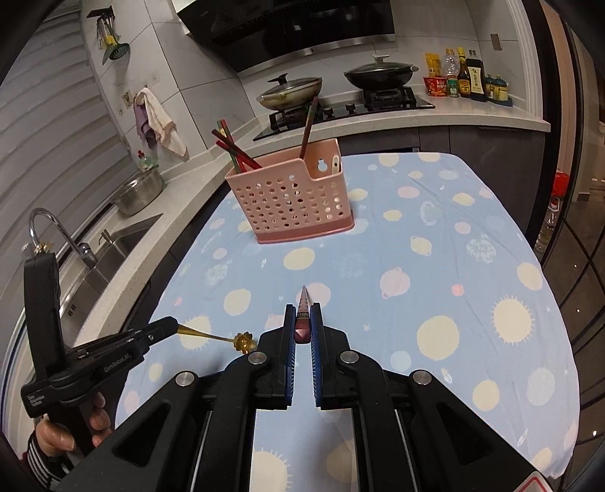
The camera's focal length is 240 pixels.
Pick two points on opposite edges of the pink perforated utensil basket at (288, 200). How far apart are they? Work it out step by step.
Physical span ≈ 15.8 cm
Edge pixels: (279, 151), (299, 239)
Span in the image = sqrt((299 - 279)^2 + (239 - 151)^2) = 90 px
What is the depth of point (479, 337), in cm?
19.8
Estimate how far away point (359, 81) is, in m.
0.774
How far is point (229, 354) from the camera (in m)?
0.285
